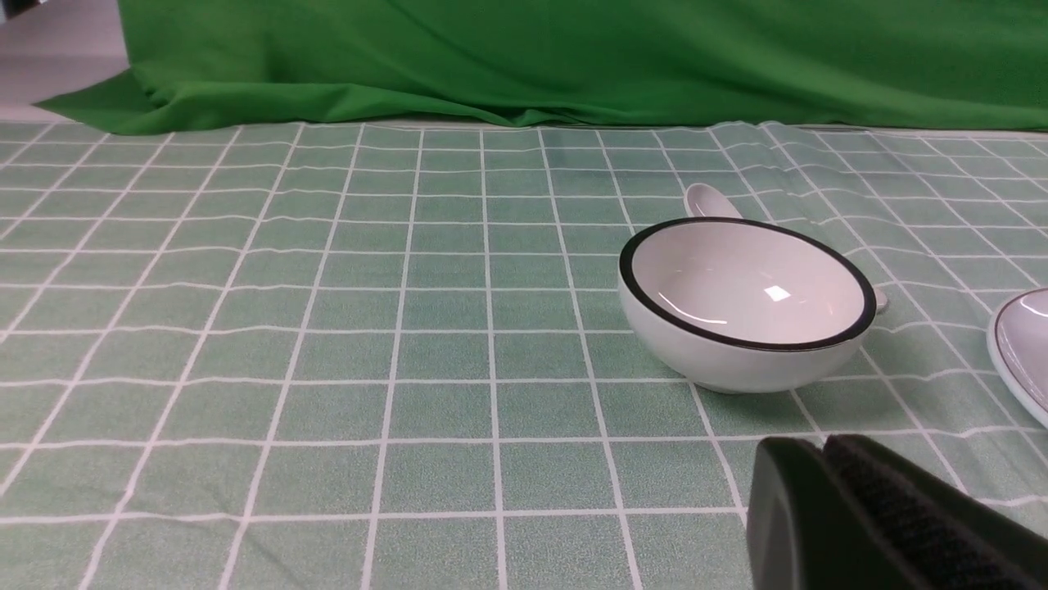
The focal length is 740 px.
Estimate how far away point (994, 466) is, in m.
0.320
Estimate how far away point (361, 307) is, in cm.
39.6
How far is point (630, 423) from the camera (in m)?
0.333
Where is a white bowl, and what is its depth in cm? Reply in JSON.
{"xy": [751, 304], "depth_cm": 36.5}
